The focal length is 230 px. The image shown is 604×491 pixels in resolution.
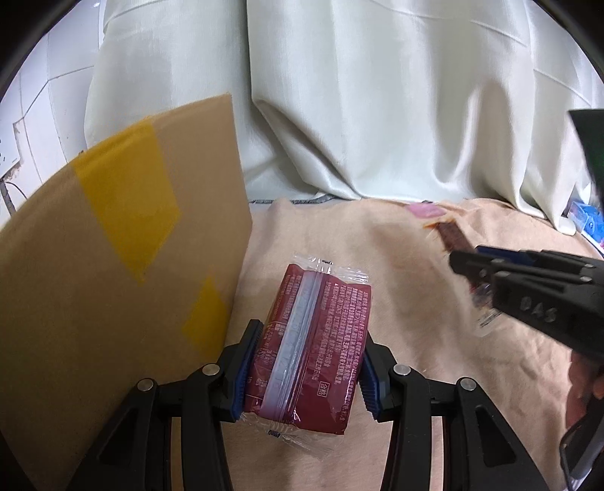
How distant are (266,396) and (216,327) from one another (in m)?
0.10

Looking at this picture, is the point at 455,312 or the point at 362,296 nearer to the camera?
the point at 362,296

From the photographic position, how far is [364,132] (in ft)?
0.83

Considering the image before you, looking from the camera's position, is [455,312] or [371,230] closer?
[455,312]

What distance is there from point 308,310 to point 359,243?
0.541ft

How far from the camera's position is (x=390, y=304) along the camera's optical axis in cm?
18.7

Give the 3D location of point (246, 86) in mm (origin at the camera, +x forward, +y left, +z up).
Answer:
(208, 71, 206)

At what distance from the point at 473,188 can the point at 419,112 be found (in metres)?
0.17

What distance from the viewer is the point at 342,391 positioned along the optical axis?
0.08 metres

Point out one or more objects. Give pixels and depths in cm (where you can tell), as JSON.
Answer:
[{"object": "peach cloth", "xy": [378, 246], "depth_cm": 24.1}, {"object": "dark red snack packet", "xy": [321, 332], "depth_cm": 8.9}, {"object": "cardboard box", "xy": [113, 264]}]

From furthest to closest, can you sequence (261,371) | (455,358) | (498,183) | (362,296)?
(498,183) > (455,358) > (362,296) > (261,371)

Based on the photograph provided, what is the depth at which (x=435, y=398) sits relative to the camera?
0.200 feet

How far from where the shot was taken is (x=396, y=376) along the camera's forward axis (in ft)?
0.23

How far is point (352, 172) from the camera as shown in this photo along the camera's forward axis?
28.9 cm

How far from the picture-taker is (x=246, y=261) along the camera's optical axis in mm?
224

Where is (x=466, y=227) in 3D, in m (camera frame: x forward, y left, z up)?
(0.259, -0.217, 0.047)

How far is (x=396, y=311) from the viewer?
0.18 m

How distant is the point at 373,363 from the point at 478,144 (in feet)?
1.16
